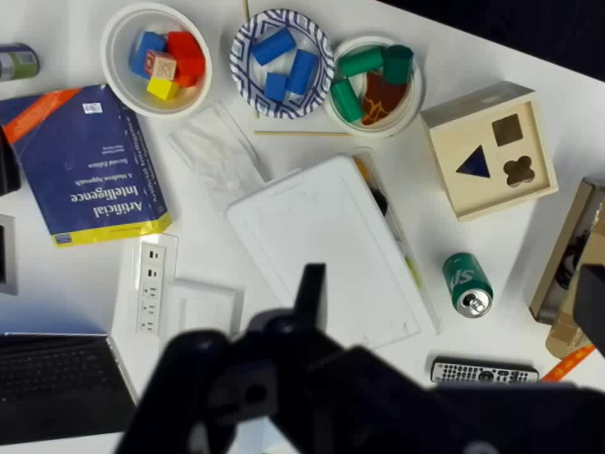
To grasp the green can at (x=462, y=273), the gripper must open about 6.6 centimeters.
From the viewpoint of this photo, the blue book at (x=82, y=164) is 71.7 centimeters away.
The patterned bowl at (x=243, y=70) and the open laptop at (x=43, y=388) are 75.7 centimeters apart.
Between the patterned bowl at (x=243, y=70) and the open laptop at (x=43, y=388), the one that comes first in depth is the patterned bowl.
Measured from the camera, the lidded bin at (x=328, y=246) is 68.4 centimeters away.
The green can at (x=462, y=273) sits 75.4 centimeters from the camera.
